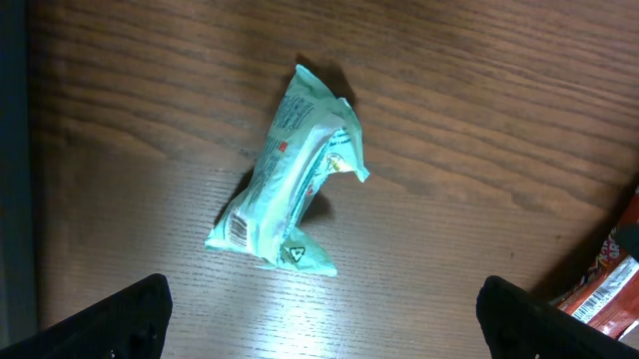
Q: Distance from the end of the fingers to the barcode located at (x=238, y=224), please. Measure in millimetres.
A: Approximately 99 mm
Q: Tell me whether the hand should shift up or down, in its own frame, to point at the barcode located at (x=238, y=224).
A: Down
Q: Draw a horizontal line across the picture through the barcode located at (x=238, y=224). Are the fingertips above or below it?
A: Below
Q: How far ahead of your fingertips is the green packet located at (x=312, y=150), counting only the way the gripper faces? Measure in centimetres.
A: Approximately 8.7 cm
